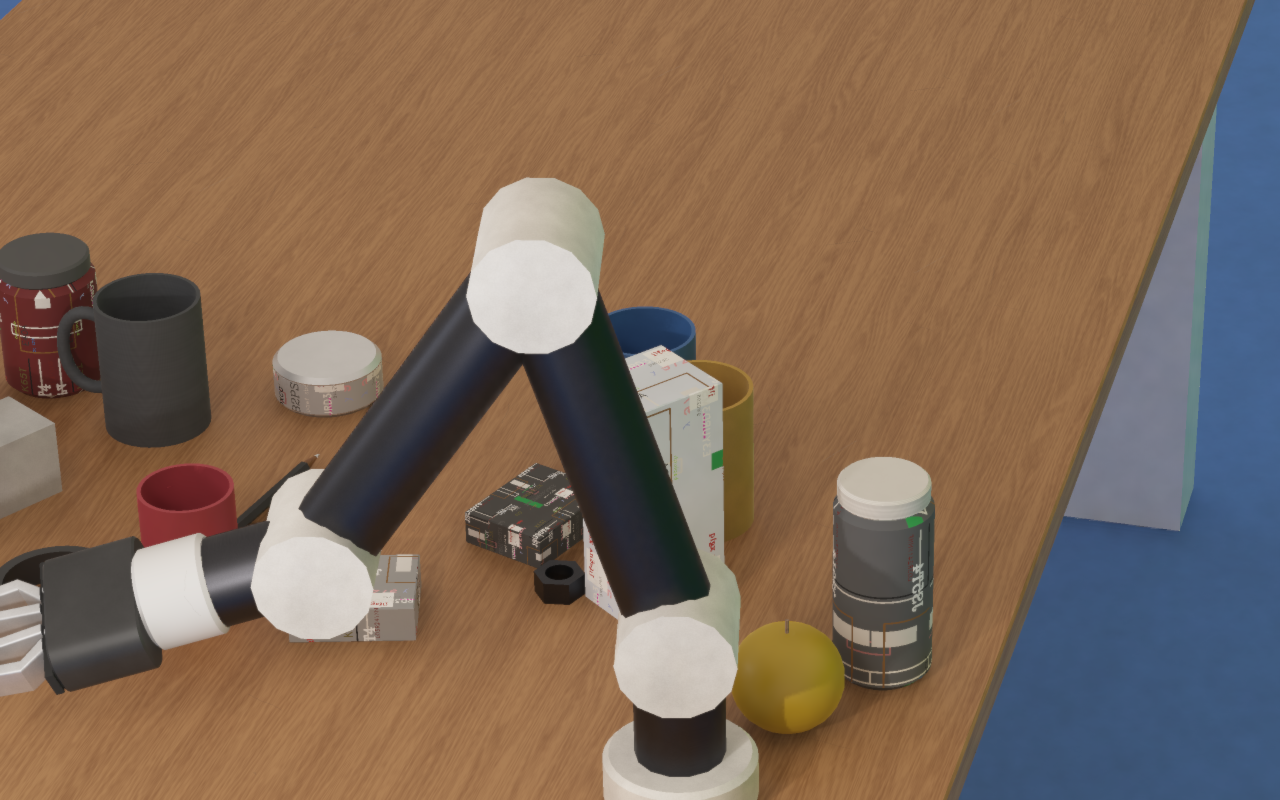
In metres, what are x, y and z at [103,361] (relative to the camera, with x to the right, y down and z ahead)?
(-0.408, -0.029, 2.829)

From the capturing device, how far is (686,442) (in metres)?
2.55

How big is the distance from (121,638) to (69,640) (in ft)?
0.11

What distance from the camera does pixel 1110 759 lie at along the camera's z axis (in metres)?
3.92

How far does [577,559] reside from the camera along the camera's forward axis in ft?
8.83

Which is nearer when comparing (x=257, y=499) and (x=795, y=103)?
(x=257, y=499)

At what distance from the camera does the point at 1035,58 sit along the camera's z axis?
11.285ft

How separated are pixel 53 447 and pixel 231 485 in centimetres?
22.6

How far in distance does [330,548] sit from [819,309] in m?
0.78

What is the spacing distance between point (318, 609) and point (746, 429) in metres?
0.44

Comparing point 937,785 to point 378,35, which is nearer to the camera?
point 937,785

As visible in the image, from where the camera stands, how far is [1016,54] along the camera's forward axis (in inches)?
135.77

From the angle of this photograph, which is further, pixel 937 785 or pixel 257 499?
pixel 257 499

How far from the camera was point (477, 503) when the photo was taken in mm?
2711

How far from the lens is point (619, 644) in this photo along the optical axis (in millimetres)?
2329

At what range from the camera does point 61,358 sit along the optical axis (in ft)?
9.41

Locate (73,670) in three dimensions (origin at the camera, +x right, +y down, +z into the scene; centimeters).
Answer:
(-36.0, 17.2, 236.7)
